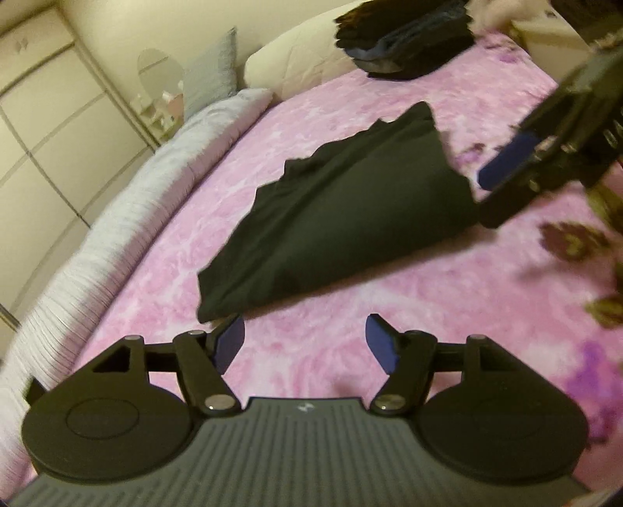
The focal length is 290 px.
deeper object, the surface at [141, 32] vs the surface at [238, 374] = surface at [141, 32]
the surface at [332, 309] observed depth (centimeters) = 24.6
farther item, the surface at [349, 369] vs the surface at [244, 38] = surface at [244, 38]
